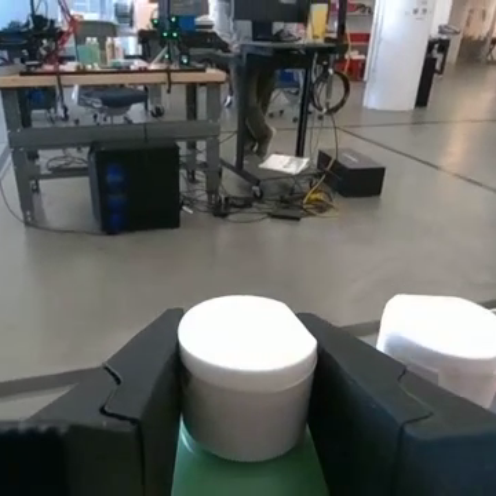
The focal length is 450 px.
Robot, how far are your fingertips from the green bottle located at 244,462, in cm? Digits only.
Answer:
3.3
